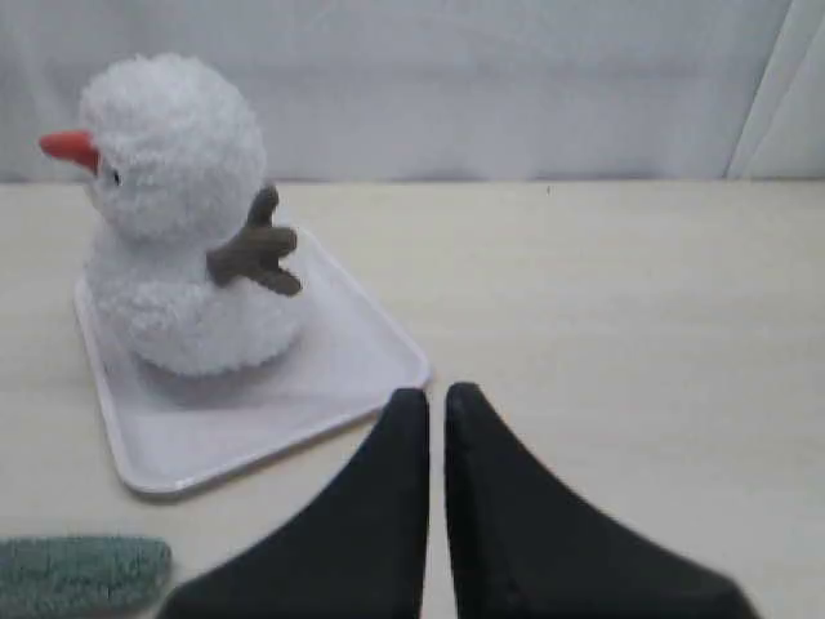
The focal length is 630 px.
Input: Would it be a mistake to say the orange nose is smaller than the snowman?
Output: No
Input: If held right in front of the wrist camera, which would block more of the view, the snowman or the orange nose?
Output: The snowman
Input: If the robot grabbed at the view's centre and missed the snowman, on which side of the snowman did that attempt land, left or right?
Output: Right
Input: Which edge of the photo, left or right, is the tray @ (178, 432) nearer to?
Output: Left
